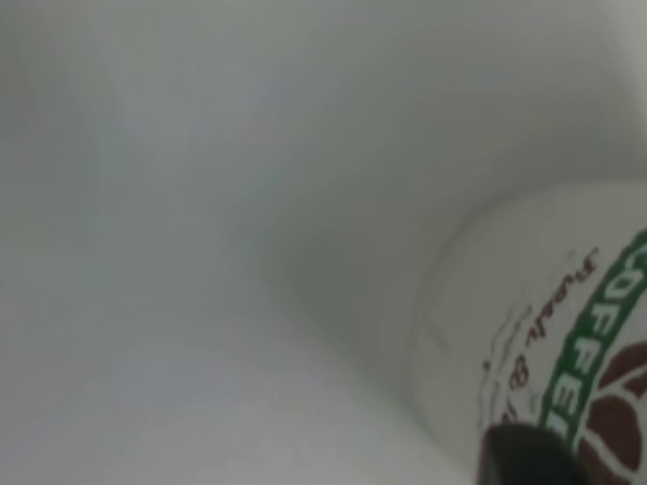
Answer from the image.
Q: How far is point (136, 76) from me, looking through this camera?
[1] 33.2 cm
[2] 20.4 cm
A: [2] 20.4 cm
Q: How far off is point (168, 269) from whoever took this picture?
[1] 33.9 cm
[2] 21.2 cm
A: [2] 21.2 cm
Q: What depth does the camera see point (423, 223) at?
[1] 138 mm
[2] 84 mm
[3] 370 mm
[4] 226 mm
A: [4] 226 mm
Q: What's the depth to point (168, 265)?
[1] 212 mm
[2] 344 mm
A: [1] 212 mm
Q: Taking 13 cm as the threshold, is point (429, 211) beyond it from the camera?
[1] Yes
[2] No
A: [1] Yes
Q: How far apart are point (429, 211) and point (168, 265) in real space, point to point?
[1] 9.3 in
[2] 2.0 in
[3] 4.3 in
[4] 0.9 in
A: [2] 2.0 in
